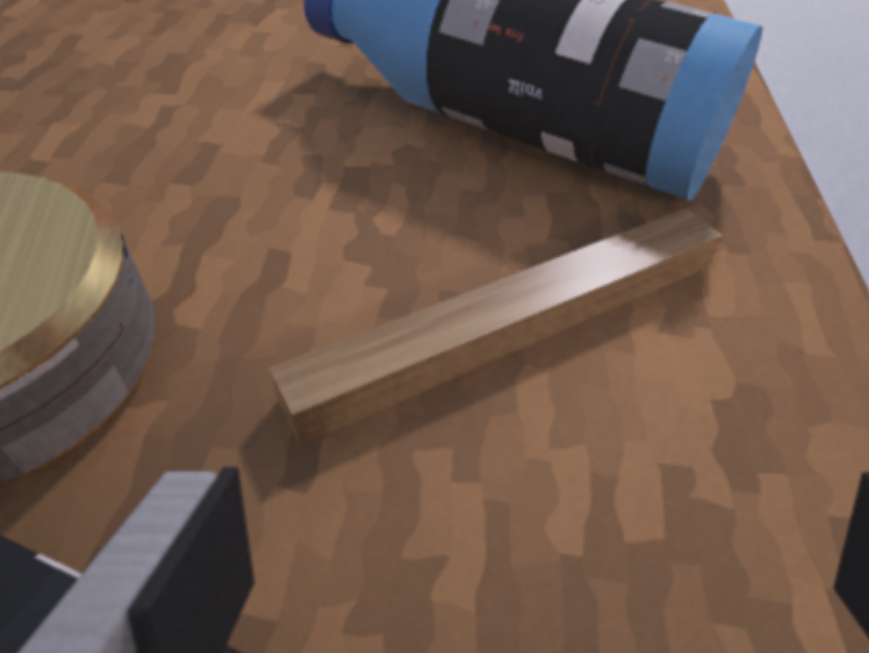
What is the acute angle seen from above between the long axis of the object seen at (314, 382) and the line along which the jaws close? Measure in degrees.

32

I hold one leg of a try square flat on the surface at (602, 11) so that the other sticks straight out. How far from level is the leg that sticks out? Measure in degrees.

70

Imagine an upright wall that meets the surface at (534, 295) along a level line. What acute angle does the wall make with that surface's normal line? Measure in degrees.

0

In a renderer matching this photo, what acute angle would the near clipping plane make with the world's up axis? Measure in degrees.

47

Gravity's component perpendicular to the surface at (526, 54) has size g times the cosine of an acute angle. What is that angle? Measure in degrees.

62

